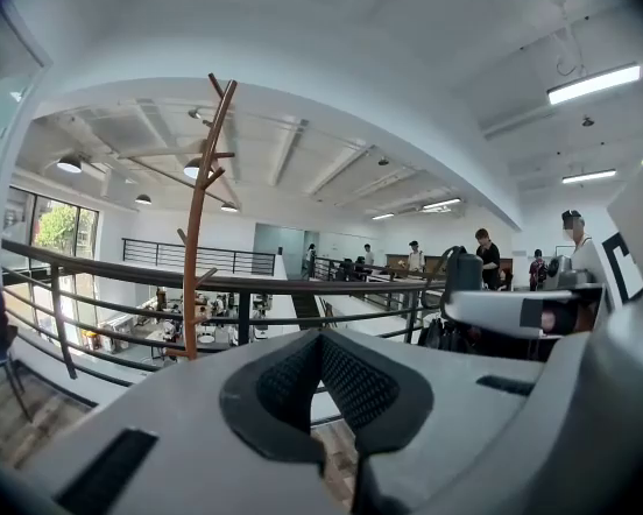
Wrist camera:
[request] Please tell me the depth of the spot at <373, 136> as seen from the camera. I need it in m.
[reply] 1.270 m.
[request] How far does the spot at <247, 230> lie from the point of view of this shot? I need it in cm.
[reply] 646.9 cm.
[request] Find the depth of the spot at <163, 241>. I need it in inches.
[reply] 206.9 in.
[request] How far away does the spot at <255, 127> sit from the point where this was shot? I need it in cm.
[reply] 313.6 cm.
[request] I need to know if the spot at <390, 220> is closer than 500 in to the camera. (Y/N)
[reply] Y.
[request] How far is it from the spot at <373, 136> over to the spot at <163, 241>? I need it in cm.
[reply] 753.9 cm.
